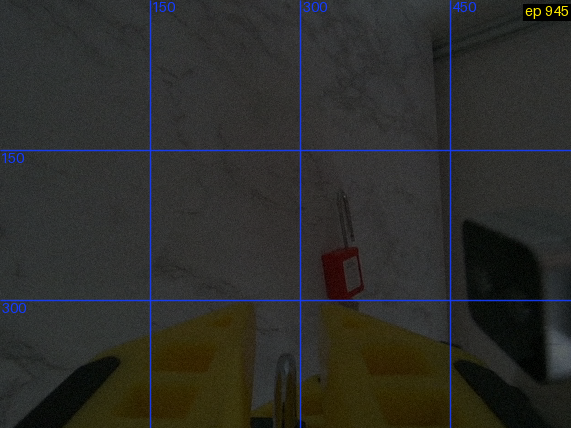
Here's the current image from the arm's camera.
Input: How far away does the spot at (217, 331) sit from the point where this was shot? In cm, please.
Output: Roughly 7.5 cm.
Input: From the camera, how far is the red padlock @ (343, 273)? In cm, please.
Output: Roughly 34.1 cm.
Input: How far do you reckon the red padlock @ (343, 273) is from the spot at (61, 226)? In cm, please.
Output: Roughly 23.8 cm.
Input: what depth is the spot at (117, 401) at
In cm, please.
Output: Roughly 5.6 cm.
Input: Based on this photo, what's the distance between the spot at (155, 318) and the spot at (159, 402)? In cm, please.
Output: Roughly 16.6 cm.
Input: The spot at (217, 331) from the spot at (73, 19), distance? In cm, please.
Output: Roughly 20.1 cm.
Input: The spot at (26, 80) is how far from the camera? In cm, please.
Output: Roughly 17.3 cm.
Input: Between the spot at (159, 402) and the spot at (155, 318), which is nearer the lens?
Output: The spot at (159, 402).
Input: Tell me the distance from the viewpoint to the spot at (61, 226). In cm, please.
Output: Roughly 18.0 cm.
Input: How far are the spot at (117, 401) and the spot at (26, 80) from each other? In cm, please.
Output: Roughly 18.1 cm.
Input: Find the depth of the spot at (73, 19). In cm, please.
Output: Roughly 19.1 cm.
